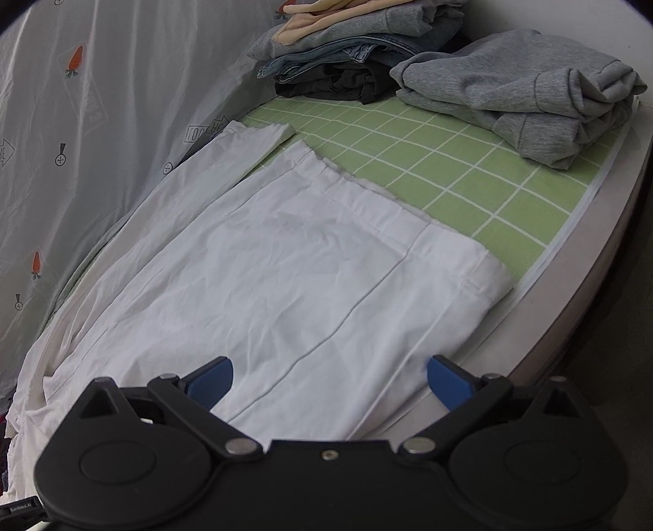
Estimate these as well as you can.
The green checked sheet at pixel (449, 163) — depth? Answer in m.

around 0.240 m

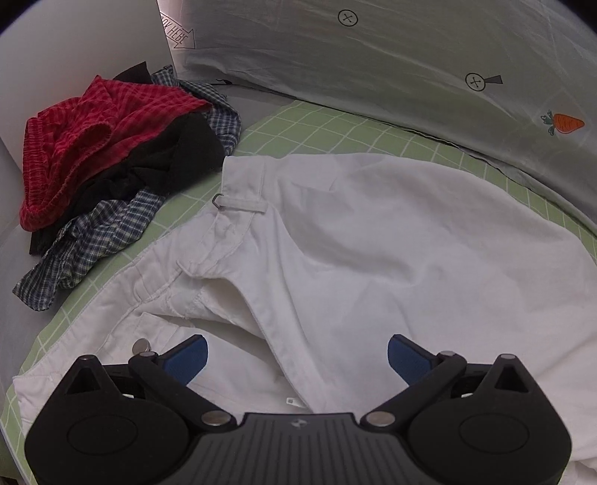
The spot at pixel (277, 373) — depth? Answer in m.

around 0.170 m

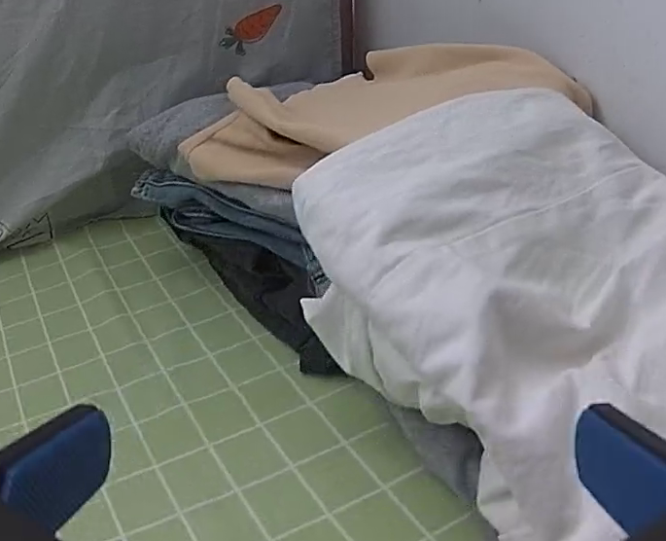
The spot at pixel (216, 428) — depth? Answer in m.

around 0.496 m

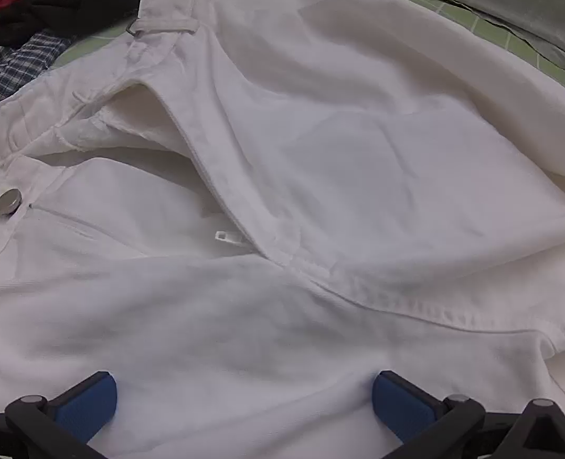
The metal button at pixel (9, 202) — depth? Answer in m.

around 0.166 m

